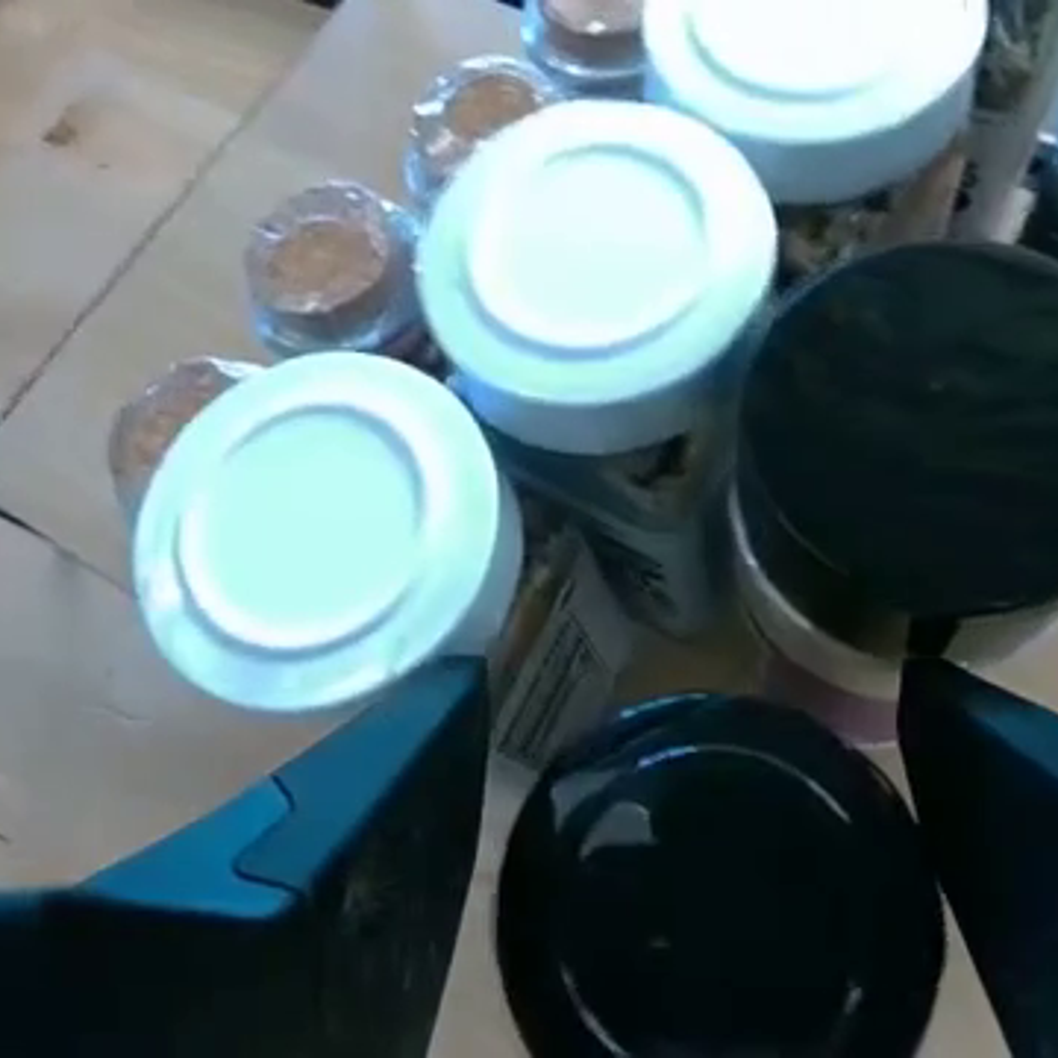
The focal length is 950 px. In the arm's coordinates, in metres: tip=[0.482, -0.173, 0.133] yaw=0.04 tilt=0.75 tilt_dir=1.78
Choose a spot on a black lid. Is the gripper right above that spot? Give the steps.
Black lid: pixel (718, 886)
Spot straight below the gripper: (695, 691)
Error right in the image ≈ 0.002 m
Error up in the image ≈ -0.021 m
Image right, in the arm's axes = (cos(yaw), sin(yaw)) = (cos(0.04), sin(0.04)) = (0.999, 0.040)
Image up, in the arm's axes = (-sin(yaw), cos(yaw)) = (-0.040, 0.999)
Move = error right × image right + error up × image up = 0.002 × (0.999, 0.040) + (-0.021) × (-0.040, 0.999) = (0.003, -0.021) m
New position = tip + move = (0.482, -0.173) + (0.003, -0.021) = (0.485, -0.194) m
Length of the move = √(0.003² + (-0.021)²) = 0.021 m
Lined up (within 0.02 m)? 0.021 ≥ 0.02, so no
